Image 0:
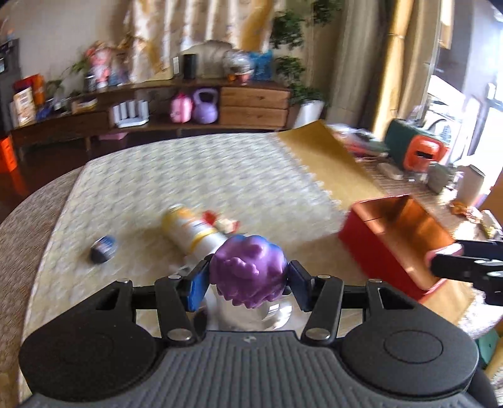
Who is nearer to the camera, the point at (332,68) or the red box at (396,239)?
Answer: red box at (396,239)
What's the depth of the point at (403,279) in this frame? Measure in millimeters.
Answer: 244
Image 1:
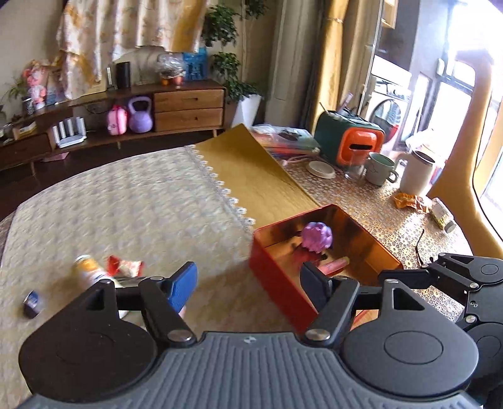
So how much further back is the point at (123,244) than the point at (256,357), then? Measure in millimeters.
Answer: 311
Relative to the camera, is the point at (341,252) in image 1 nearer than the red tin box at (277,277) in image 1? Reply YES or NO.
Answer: NO
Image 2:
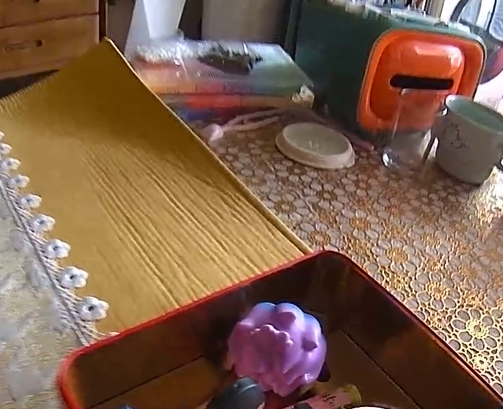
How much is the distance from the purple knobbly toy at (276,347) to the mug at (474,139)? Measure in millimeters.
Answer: 375
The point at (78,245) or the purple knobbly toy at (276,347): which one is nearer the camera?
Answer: purple knobbly toy at (276,347)
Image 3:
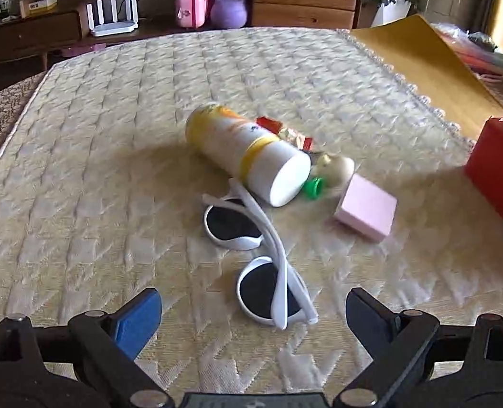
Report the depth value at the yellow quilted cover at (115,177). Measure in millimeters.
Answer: 292
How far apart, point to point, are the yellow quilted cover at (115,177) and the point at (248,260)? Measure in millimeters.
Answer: 142
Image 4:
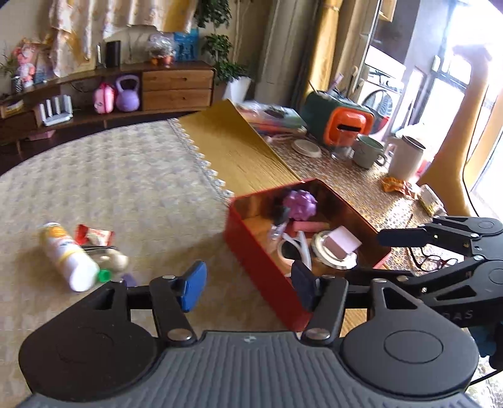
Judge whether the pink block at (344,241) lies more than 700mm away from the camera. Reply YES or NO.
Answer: NO
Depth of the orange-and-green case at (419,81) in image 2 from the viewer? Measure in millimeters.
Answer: 549
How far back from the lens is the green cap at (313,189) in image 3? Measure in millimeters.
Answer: 275
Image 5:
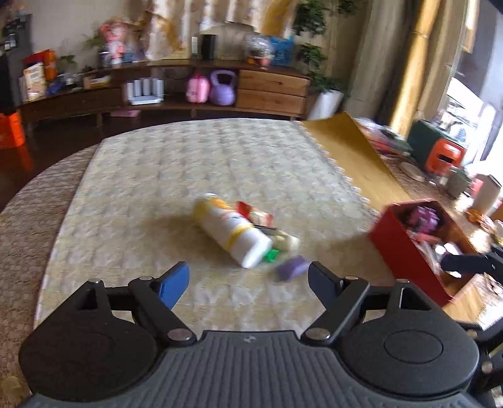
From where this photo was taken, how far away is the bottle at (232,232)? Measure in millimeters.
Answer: 269
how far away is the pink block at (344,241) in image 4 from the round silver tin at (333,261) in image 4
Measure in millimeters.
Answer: 34
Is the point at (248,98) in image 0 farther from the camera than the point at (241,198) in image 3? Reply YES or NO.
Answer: YES
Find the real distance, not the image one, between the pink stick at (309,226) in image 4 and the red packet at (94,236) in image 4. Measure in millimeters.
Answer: 321
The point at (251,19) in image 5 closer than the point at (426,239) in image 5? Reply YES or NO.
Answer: NO
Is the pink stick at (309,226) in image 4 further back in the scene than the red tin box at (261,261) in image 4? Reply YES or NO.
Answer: YES
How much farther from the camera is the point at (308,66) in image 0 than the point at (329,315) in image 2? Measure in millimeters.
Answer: 1266
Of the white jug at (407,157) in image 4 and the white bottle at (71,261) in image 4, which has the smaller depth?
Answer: white bottle
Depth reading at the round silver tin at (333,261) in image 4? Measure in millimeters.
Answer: 300
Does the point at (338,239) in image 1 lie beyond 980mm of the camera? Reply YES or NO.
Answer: NO
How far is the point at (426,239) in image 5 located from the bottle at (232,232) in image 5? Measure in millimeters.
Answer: 348
